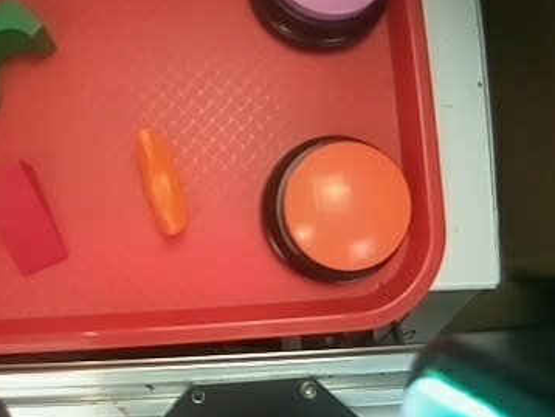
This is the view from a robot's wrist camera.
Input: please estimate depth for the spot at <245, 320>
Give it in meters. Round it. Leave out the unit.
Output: 0.29
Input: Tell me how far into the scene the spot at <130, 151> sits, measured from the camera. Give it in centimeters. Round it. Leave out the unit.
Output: 30
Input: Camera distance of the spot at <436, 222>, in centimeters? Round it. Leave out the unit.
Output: 31
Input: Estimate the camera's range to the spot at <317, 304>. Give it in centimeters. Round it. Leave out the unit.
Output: 30
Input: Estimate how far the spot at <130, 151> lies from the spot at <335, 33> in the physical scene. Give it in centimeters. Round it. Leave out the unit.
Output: 14
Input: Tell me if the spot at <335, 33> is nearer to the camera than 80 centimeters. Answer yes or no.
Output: yes
